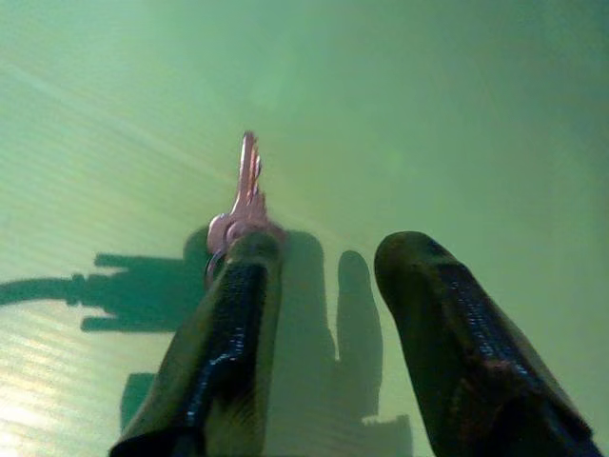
1. Point 237,343 and point 268,82: distance? (Unit: millimetres)
Approximately 123 mm
2. please estimate depth for the single brass key at 245,195
(Unit: millimetres)
Approximately 135 mm
3. please estimate depth for point 237,343
(Unit: millimetres)
Approximately 61 mm
4. Let me know the depth of point 268,82. (Unit: millimetres)
Approximately 156 mm
5. Of the two, point 159,222 and point 327,73, which one is farther back?
Point 327,73
6. Range to point 109,42? (Unit: millimetres)
Approximately 132 mm
7. Say the depth of point 27,99. (Unit: millimetres)
Approximately 114 mm
8. Point 274,221 is how far from the camera? (Unit: millimetres)
Approximately 136 mm
